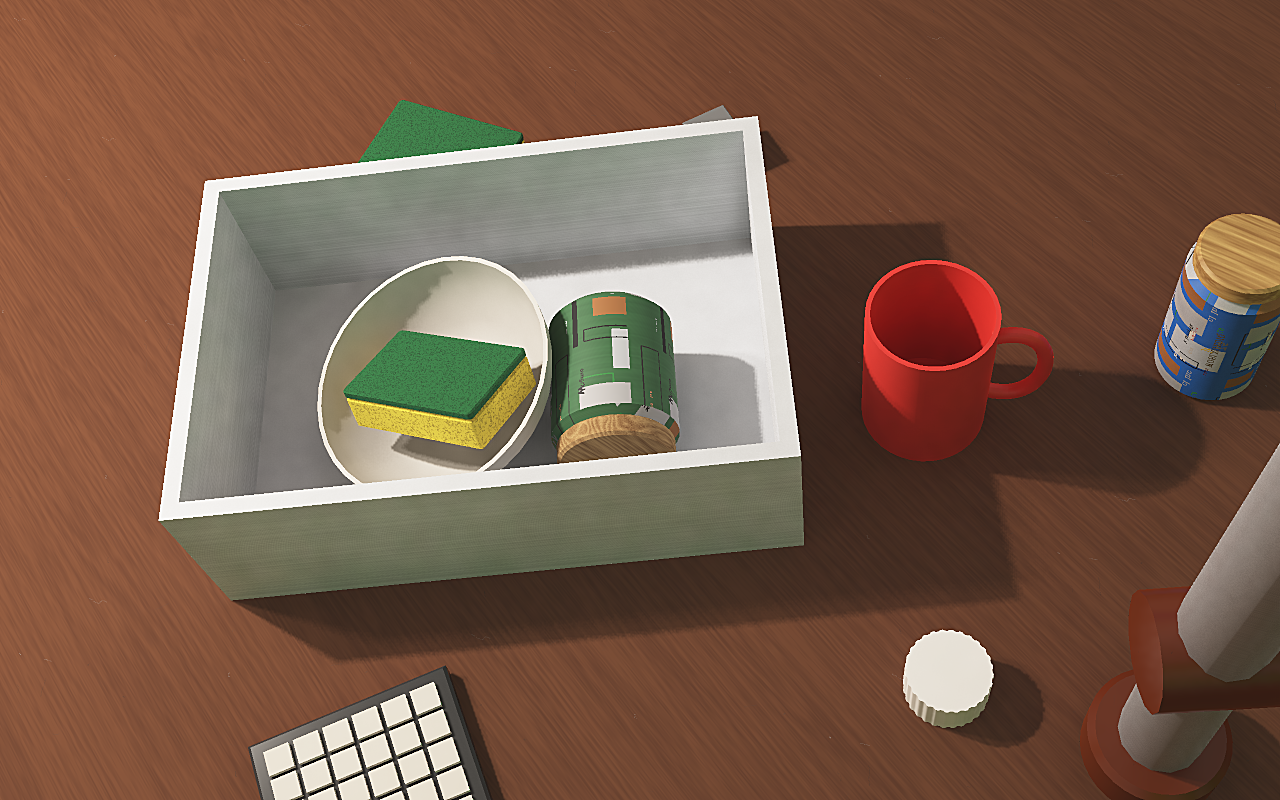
the mug at (936, 334) depth (from camera) (inches)	37.4
depth at the cap at (947, 678) (inches)	32.9
the surface at (503, 604) camera range (inches)	36.4
farther from viewpoint the jar at (1222, 309) vs the surface at (138, 484)	surface at (138, 484)
